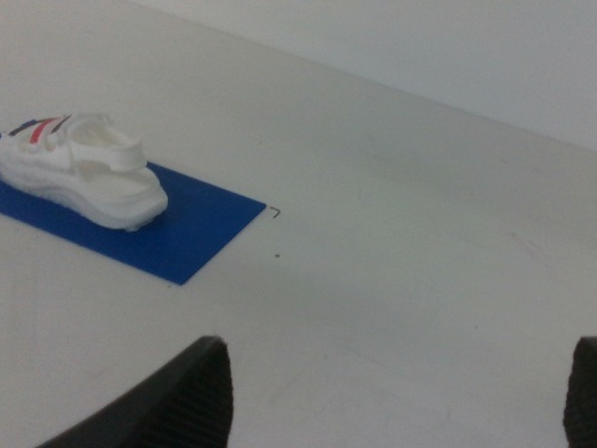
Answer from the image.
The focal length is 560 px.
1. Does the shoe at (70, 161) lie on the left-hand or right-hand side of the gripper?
Left.
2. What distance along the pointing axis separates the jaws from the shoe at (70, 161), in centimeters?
Around 23.2 cm.
